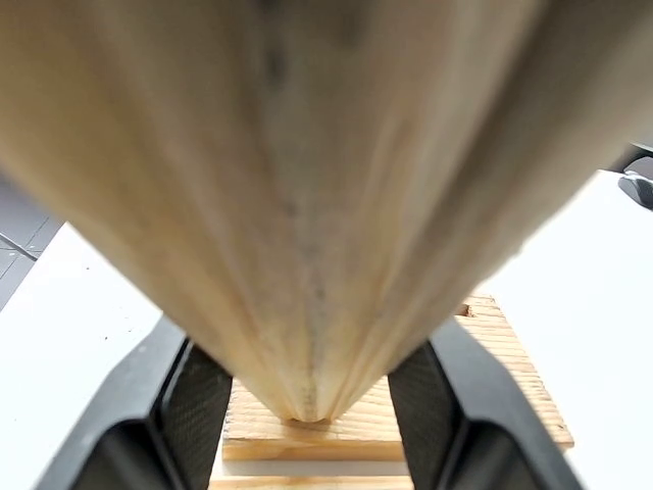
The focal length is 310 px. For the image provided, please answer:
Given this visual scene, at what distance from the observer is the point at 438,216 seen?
47mm

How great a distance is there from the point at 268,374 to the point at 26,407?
0.637ft

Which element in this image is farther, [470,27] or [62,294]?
[62,294]

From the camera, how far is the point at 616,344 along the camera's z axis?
0.276 metres

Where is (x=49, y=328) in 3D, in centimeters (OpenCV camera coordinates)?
(-18.2, 4.4, 20.7)

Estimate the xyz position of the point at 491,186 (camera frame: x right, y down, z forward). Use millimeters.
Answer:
(24, -11, 45)

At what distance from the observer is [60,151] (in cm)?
3.9

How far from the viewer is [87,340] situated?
206 mm

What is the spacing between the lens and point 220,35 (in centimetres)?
3.4

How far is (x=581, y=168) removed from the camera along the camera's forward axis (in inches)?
1.80

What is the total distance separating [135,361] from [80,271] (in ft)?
0.770

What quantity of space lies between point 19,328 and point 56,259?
0.207 ft

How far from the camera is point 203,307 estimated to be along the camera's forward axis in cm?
5.9

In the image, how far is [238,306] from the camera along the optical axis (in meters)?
0.058

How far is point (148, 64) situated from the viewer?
35 mm

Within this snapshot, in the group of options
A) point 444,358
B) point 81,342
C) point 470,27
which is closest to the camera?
point 470,27

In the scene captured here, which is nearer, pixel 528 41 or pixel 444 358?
pixel 528 41

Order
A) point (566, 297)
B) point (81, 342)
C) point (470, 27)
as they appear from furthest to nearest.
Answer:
point (566, 297), point (81, 342), point (470, 27)

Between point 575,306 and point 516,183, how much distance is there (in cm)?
34.5

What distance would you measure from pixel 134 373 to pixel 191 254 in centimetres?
2.9

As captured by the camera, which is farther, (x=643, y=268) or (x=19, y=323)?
(x=643, y=268)

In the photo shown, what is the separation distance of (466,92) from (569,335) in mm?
323

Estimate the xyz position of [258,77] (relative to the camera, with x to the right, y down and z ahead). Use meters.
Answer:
(-0.007, -0.021, 0.036)
